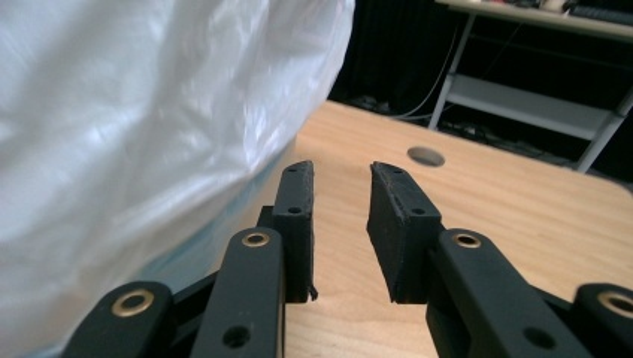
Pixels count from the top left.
<question>In this image, which is closer: pixel (596,96) or pixel (420,164)? Format: JSON</question>
<answer>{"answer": "pixel (420,164)"}</answer>
<question>Estimate the distance between the camera and pixel (571,105). Report lengths in cm. A rough figure will do. Format: JSON</question>
<answer>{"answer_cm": 150}</answer>
<question>Which is nearer in depth, pixel (405,105) or pixel (509,251)? Format: JSON</question>
<answer>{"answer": "pixel (509,251)"}</answer>
<question>Distance from pixel (571,105) to pixel (420,164)? Report lengths in cm. A rough figure will do. Format: JSON</question>
<answer>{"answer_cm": 156}</answer>
<question>How much distance separates the camera from pixel (341,164)? Report lengths in cm. A rough figure will do. Format: JSON</question>
<answer>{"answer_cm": 39}</answer>
